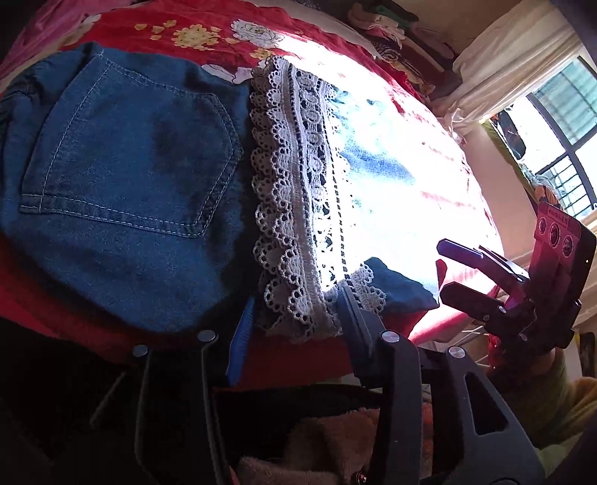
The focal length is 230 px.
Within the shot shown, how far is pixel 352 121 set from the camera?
183 mm

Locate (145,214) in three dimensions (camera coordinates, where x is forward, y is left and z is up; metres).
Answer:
(0.085, 0.067, 0.011)

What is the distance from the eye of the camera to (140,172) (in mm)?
88

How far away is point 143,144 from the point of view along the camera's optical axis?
0.301ft

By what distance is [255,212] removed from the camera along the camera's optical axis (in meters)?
0.12

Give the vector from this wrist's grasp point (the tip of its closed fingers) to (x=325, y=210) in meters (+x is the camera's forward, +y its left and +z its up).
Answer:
(0.004, -0.016, 0.051)

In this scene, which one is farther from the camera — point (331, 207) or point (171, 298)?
point (331, 207)

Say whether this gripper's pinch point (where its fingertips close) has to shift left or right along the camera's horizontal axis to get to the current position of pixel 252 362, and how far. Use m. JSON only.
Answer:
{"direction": "left", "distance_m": 0.024}

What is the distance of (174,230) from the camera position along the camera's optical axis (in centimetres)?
9.3

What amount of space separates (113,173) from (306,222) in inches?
3.97

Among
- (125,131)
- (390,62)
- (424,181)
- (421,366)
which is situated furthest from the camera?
(390,62)

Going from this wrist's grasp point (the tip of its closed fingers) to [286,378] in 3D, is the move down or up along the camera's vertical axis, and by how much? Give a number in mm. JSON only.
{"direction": "down", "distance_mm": 47}

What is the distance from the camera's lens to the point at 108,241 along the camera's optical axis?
0.228 feet

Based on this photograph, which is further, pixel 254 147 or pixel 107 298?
pixel 254 147

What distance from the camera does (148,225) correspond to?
85 millimetres

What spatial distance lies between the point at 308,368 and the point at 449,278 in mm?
193

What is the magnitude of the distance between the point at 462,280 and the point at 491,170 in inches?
67.27

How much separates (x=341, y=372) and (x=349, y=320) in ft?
0.23

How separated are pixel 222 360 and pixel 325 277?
7.2 cm

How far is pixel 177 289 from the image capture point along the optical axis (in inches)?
3.45

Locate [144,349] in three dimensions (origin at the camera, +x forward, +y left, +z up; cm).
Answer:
(6.2, 5.5, -4.0)

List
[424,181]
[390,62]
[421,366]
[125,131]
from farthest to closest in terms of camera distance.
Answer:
1. [390,62]
2. [424,181]
3. [125,131]
4. [421,366]

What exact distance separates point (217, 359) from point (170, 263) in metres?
0.05

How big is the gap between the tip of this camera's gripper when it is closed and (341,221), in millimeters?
54

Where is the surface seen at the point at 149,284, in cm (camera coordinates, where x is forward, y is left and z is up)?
(8.1, 6.2, -1.9)

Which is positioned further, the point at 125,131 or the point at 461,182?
the point at 461,182

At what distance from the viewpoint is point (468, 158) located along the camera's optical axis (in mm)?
1392
